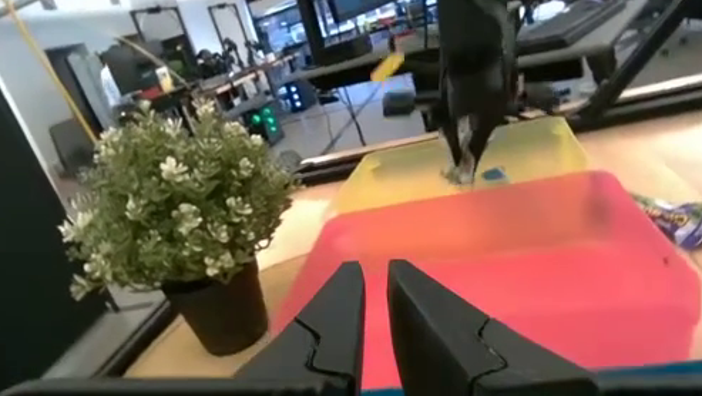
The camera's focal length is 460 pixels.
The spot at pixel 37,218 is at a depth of 248 cm.
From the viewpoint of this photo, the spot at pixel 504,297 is 39 cm away.
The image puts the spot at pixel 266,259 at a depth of 60 cm.
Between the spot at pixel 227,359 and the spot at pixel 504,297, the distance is 25 cm.
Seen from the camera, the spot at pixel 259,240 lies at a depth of 37 cm.
